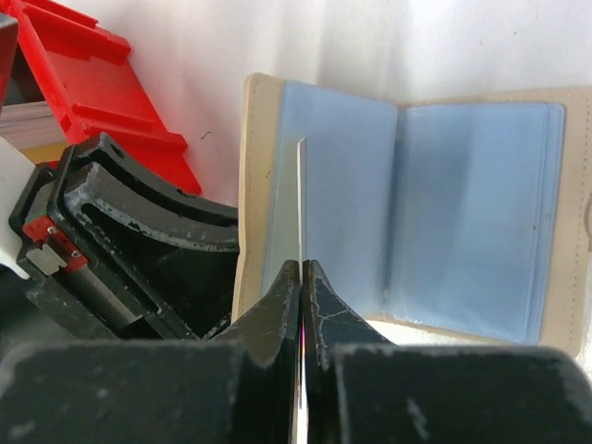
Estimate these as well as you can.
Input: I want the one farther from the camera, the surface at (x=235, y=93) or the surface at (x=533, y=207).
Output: the surface at (x=235, y=93)
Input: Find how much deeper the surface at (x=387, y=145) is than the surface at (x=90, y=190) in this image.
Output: 2.2 in
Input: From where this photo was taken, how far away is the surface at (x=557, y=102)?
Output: 6.2 in
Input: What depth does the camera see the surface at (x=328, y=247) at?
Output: 6.5 in
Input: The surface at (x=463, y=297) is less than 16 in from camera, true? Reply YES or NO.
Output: YES
